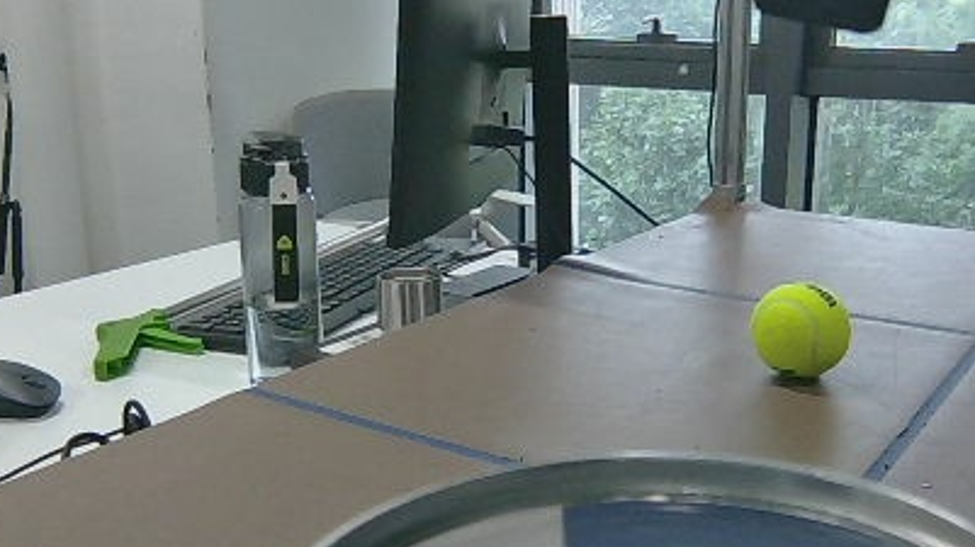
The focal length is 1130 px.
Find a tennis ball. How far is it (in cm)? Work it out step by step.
Location: (798, 319)
Opposite edges: (752, 329), (849, 329)
Size in the image = 849 - 752 = 97 px
Actual size ≈ 6.5 cm
Distance from the camera = focal length * actual size / size in the image = 1130 * 6.5 / 97 = 75.7 cm
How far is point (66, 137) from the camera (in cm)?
248.9
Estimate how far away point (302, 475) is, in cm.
63.3
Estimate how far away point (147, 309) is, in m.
1.292
